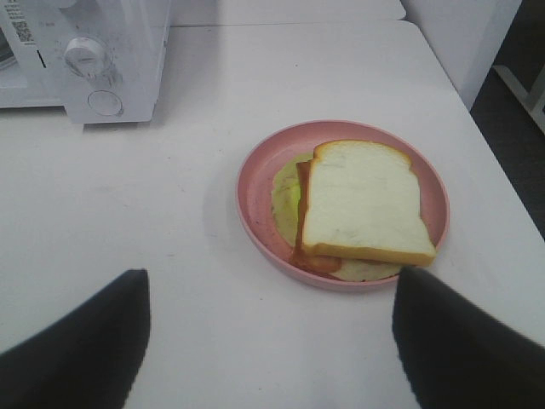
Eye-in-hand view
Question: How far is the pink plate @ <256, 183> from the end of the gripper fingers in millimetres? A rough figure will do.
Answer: 334

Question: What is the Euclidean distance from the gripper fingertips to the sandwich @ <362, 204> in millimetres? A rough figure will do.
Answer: 273

